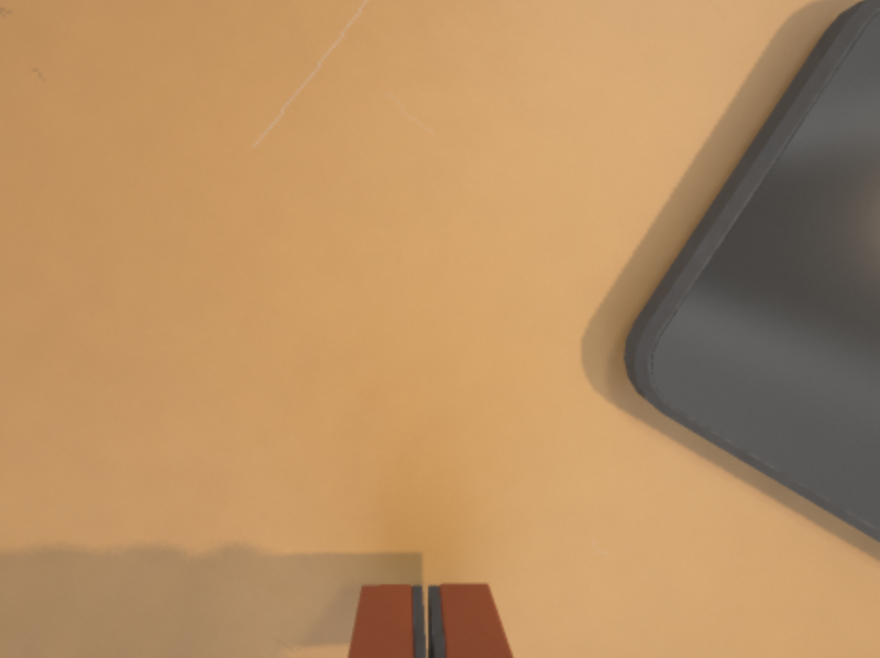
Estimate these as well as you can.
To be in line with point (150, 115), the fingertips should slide 4.2 cm to the left.
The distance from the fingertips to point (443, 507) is 1.9 cm.
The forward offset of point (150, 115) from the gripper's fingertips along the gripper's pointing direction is 1.2 cm.
